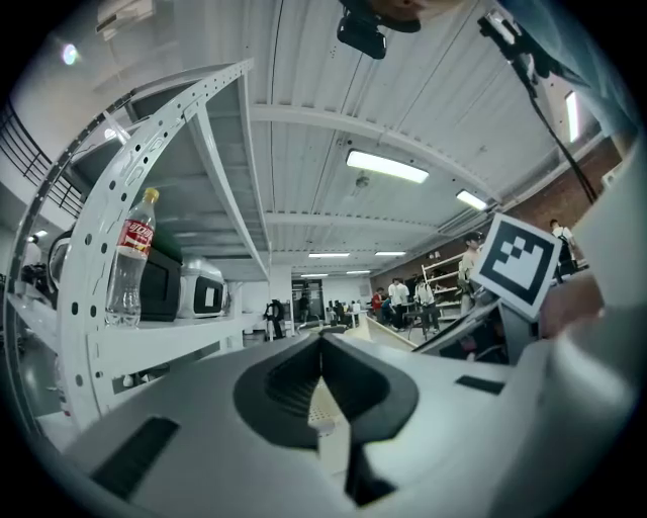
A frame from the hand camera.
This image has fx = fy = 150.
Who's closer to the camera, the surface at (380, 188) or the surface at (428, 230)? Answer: the surface at (380, 188)
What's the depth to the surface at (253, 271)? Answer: ~1.33 meters
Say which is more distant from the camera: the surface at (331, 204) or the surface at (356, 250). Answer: the surface at (356, 250)
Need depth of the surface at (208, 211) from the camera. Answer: ~0.52 meters
